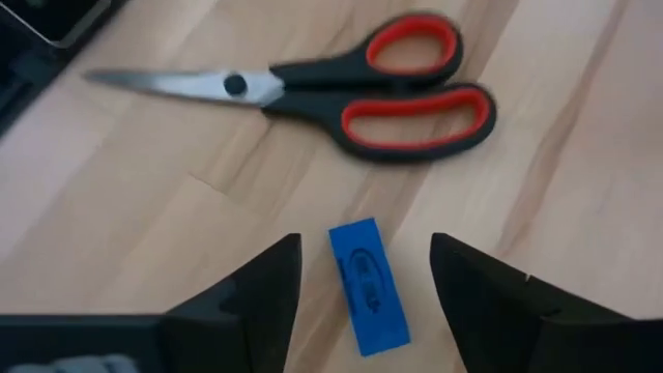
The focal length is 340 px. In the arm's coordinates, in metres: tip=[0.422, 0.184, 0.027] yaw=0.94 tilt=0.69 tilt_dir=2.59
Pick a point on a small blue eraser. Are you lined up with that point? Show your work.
Small blue eraser: at (370, 287)
Spot straight below the gripper: (363, 254)
Gap right in the image ≈ 0.002 m
Gap up in the image ≈ -0.012 m
Image right, in the arm's axes = (cos(yaw), sin(yaw)) = (cos(0.94), sin(0.94)) = (0.590, 0.808)
Image up, in the arm's axes = (-sin(yaw), cos(yaw)) = (-0.808, 0.590)
Move = gap right × image right + gap up × image up = 0.002 × (0.590, 0.808) + (-0.012) × (-0.808, 0.590) = (0.011, -0.005) m
Goal = tip + move = (0.422, 0.184) + (0.011, -0.005) = (0.433, 0.179) m
Length of the move = √(0.011² + (-0.005)²) = 0.012 m
Lined up (within 0.02 m)? 0.012 < 0.02, so yes
